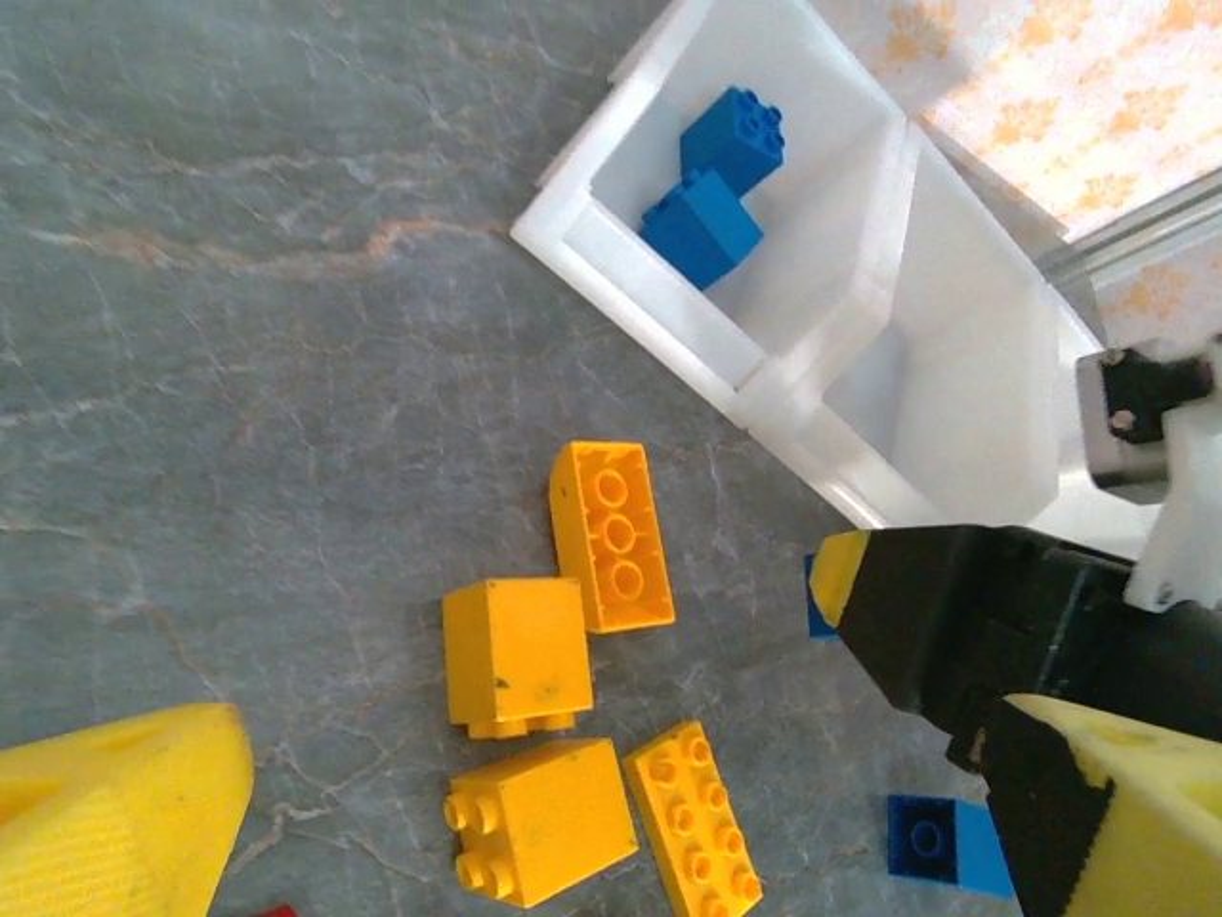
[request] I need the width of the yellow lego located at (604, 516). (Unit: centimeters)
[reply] around 3.6 cm
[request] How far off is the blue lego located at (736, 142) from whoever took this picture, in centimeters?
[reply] around 34.4 cm
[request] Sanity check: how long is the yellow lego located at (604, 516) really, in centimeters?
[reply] around 6.4 cm
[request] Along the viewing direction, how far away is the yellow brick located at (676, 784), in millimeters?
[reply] around 249 mm
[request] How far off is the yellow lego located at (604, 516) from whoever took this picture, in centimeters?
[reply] around 25.7 cm
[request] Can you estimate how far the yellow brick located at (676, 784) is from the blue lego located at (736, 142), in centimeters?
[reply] around 27.4 cm
